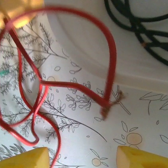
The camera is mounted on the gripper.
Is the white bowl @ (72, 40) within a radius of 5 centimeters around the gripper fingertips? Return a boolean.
False
